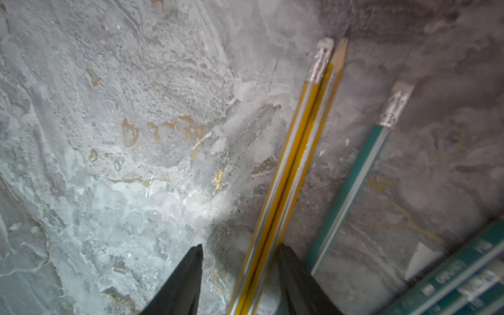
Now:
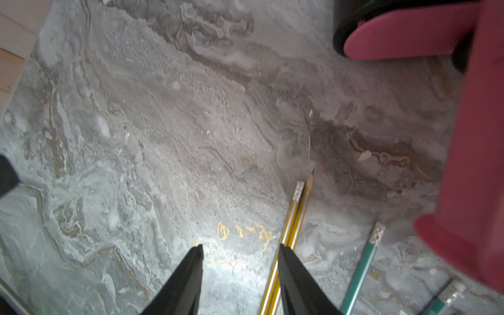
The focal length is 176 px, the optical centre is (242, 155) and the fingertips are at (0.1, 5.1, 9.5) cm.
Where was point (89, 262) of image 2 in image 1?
out of view
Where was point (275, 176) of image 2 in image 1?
[208, 25]
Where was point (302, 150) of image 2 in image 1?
out of view
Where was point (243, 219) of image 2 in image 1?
[159, 110]
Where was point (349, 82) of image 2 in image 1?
out of view
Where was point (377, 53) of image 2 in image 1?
out of view
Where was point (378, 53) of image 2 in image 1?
out of view
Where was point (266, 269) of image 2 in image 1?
[197, 188]
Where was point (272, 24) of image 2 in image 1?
out of view
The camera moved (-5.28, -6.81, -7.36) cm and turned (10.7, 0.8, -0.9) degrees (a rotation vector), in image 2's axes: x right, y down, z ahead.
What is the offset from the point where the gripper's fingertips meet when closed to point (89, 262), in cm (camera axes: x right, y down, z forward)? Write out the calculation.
Match in image 1: out of view, so can't triangulate
Depth ≈ 21.5 cm
Right of the camera ≈ -18.6 cm
Down from the camera ≈ 12.3 cm
From the fingertips = (right, down, depth) - fingertips = (-18.6, 12.3, 21.5) - (0.1, 5.1, 9.5) = (-18.7, 7.2, 12.0) cm
Between the fingers? no
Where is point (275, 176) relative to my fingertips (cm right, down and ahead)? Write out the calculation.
Match in image 1: (208, 25)
Lens distortion: small
Without the rotation = (208, 25) rotated by (-10.7, -0.8, 0.9) degrees = (211, 69)
Disparity in y = 69 - 176 = -107 px
Pixels from centre = 69 - 155 = -86 px
Depth = (focal length · move down - pixels from centre · move ahead) / disparity = (176 · (-6.81) - (-86) · (-7.36)) / (-107) = (-1198.56 - 632.96) / (-107) = -1831.52 / (-107) = 17.1 cm
Right of the camera = (x - centre x) · depth / focal length = (275 - 242) · 17.1 / 176 = 3.2 cm
Down from the camera = (y - centre y) · depth / focal length = (176 - 155) · 17.1 / 176 = 2.0 cm
From the fingertips = (right, down, depth) - fingertips = (3.2, 2.0, 17.1) - (0.1, 5.1, 9.5) = (3.1, -3.1, 7.6) cm
Between the fingers? no
